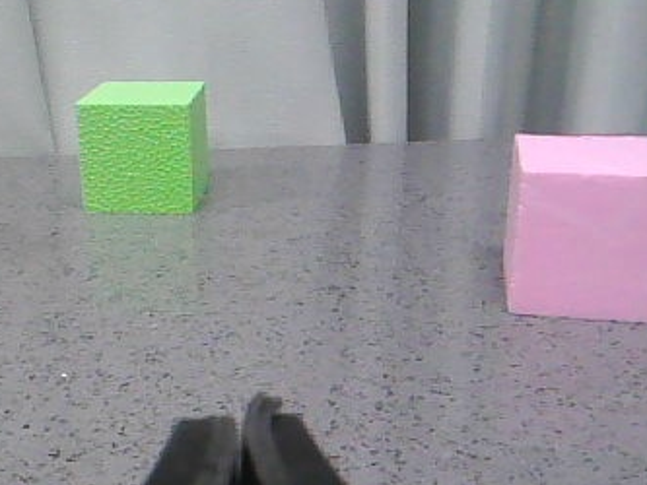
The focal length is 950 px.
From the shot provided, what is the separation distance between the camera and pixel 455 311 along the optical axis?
390 mm

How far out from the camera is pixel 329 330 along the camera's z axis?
37.0 cm

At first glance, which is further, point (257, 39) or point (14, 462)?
point (257, 39)

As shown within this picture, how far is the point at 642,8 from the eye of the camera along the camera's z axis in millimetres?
661

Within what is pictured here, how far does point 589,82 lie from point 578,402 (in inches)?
15.71

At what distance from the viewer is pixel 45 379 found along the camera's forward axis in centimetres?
32.9

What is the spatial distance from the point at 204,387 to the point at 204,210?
0.199 metres

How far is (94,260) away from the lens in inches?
17.28

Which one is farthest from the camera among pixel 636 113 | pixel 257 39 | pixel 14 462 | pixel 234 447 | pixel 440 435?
pixel 636 113

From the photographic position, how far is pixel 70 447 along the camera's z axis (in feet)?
0.947

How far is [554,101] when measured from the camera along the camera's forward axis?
69.7cm

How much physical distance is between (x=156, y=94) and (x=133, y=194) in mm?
57

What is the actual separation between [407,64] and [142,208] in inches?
9.88

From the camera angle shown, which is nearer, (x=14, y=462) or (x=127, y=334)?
(x=14, y=462)

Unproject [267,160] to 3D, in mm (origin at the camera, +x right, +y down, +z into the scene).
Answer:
(-36, -53, 610)

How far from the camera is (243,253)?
0.449 metres

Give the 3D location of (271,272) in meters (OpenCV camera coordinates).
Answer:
(-0.024, 0.014, 0.428)

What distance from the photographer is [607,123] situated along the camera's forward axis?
67.9cm

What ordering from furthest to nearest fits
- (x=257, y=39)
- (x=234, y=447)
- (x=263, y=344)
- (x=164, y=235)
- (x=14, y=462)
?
(x=257, y=39) > (x=164, y=235) > (x=263, y=344) > (x=14, y=462) > (x=234, y=447)

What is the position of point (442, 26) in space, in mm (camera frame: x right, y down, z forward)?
(80, -148, 667)

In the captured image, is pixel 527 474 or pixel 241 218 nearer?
pixel 527 474

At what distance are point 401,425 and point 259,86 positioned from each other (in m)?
0.369

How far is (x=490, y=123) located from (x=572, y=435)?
404 millimetres
